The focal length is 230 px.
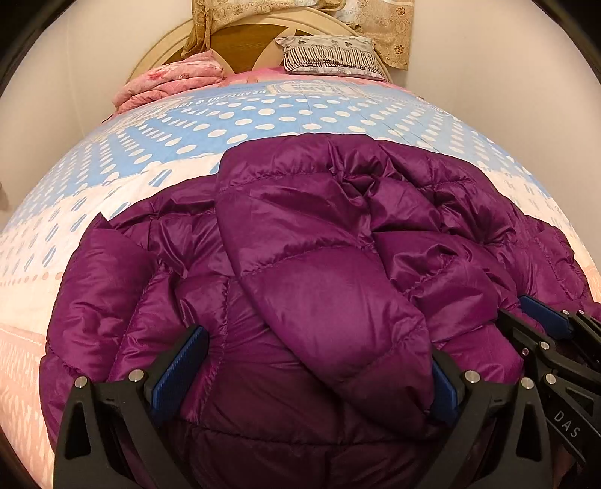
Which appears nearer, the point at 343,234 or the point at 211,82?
the point at 343,234

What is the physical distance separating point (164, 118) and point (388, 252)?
1.986 feet

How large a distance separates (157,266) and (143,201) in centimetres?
8.5

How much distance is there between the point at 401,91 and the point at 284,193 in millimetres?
1003

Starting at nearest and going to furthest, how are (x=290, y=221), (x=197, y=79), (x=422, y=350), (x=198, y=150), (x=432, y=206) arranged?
(x=422, y=350) → (x=290, y=221) → (x=432, y=206) → (x=198, y=150) → (x=197, y=79)

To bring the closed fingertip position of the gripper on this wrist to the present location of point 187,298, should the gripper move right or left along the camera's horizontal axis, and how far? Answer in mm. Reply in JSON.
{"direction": "left", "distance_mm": 54}

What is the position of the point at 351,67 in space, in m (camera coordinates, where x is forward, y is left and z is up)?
(0.904, -0.264, 1.031)

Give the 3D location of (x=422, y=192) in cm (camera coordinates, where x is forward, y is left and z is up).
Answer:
(11.7, -7.0, 3.9)

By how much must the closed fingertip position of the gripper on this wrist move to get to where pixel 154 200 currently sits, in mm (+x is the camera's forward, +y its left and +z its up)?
(20, 115, 81)

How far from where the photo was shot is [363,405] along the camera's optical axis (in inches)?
2.49

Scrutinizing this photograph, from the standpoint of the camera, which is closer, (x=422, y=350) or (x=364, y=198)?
(x=422, y=350)

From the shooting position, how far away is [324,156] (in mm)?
110

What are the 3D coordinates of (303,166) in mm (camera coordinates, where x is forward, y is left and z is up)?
(107, -1, 45)

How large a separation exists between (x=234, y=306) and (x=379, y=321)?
0.06 meters

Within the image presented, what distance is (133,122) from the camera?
0.46 m

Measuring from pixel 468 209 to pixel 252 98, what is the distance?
1.809ft

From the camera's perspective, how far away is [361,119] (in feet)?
1.19

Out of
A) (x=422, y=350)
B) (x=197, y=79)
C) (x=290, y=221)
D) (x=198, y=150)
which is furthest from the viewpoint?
(x=197, y=79)

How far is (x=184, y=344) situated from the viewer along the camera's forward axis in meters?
0.07

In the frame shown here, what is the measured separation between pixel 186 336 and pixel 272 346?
0.03 meters

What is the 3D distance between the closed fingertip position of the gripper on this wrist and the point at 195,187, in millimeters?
121

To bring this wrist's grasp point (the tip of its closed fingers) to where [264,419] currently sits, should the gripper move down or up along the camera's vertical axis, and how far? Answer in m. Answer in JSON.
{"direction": "down", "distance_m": 0.019}

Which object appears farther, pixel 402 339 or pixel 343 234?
pixel 343 234

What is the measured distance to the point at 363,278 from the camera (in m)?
0.08

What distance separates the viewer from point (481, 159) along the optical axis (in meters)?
0.31

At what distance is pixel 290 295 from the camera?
7.5 cm

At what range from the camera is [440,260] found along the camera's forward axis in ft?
0.30
